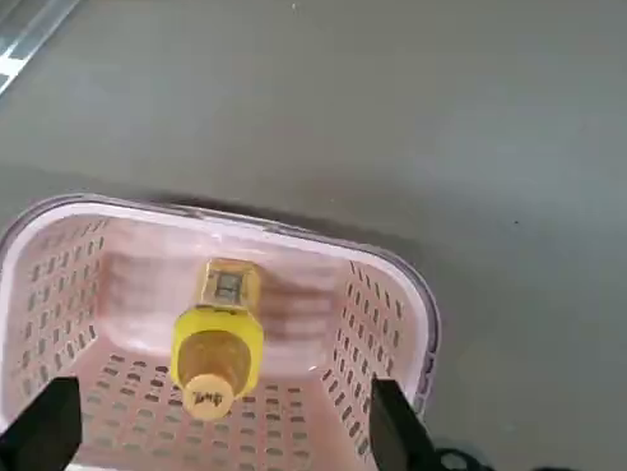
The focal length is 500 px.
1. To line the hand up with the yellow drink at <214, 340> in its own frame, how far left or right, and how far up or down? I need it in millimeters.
Go 19 mm to the left and 40 mm down.
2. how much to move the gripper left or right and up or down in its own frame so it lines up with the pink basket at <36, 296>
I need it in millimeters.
To line the gripper up with the pink basket at <36, 296> in its own frame, it should move 154 mm to the left and 27 mm down.
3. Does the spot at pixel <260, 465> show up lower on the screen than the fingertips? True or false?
True.
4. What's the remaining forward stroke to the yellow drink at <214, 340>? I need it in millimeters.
Estimated 148 mm.
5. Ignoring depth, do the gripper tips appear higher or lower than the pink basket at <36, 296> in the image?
In the image, the gripper tips appear lower than the pink basket at <36, 296>.
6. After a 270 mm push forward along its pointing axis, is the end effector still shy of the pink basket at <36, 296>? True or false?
False
